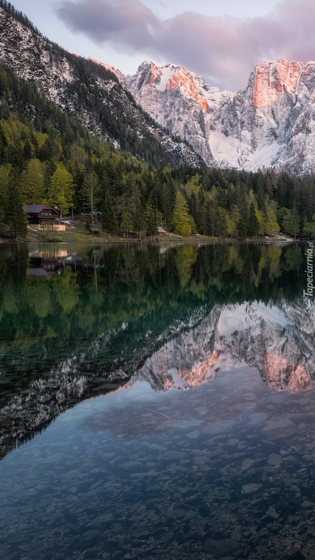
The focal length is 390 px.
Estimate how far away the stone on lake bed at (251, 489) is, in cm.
680.9
